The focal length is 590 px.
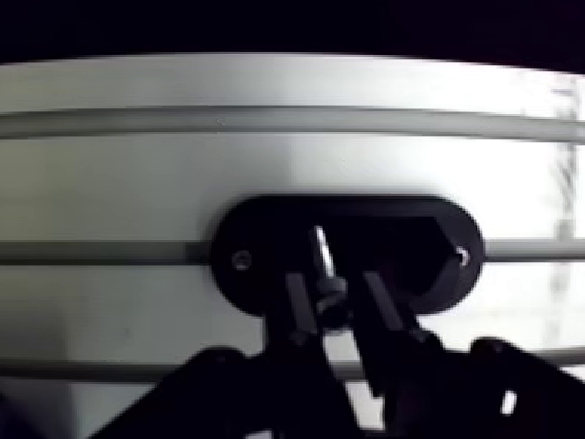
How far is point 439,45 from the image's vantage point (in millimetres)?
216

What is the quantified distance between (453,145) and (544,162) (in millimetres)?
42

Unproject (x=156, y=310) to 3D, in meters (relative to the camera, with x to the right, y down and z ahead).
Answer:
(-0.052, 0.035, 0.222)

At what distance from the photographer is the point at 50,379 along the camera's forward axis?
22.4 centimetres

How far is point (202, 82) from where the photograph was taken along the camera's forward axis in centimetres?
20.9

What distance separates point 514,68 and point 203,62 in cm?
12.1

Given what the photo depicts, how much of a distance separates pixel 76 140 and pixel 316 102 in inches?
3.53

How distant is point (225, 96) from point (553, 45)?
13.6 centimetres

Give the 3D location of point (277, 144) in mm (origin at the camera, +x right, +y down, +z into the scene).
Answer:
(-5, -27, 215)

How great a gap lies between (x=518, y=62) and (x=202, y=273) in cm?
15.1

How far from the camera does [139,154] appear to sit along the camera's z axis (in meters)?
0.211

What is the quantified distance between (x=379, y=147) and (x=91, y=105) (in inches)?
4.23

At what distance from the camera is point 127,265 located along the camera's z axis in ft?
0.715

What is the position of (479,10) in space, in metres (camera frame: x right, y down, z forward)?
(0.075, -0.082, 0.214)

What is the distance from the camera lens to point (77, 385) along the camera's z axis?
0.737ft

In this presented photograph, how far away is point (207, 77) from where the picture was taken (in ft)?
0.684

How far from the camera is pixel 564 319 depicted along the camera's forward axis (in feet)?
0.790

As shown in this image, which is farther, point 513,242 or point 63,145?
point 513,242

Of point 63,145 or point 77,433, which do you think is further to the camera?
point 77,433

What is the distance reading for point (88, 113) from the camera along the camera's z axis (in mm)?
209
